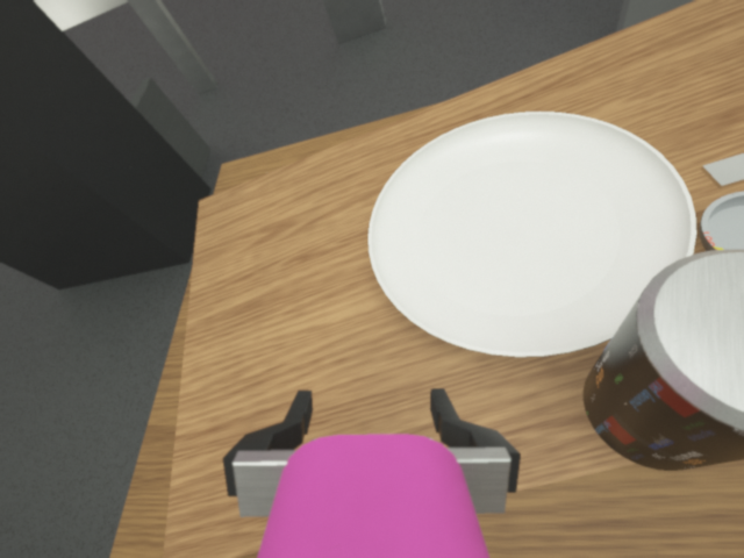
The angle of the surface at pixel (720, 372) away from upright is 90°.
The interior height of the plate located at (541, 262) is 2.2 cm.
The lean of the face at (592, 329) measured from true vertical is 60°.
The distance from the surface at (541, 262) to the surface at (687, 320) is 15.7 cm.
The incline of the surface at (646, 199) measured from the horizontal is 24°.
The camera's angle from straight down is 35°.
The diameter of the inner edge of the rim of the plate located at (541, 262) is 22.1 cm.
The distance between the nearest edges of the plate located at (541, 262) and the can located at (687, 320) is 0.5 cm.
